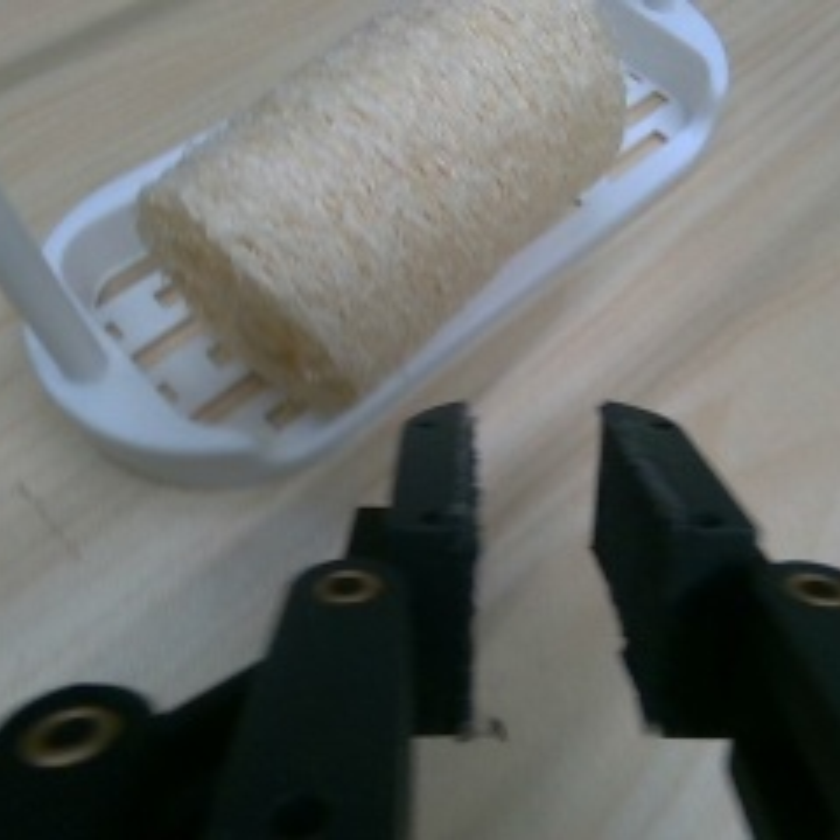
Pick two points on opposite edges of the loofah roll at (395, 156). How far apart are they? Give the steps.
Actual size ≈ 4.4 cm
Endpoints: (315, 60), (492, 273)
Size in the image = √((492 - 315)² + (273 - 60)²) = 277 px
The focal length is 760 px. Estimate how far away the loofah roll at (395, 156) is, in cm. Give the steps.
Depth = focal length × actual size / size in the image = 760 × 4.4 / 277 = 12.1 cm
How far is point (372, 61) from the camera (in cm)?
12.0
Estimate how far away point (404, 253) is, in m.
0.12
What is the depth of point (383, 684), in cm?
5.9
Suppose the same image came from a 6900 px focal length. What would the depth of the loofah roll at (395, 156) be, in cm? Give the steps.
Depth = focal length × actual size / size in the image = 6900 × 4.4 / 277 = 109.6 cm
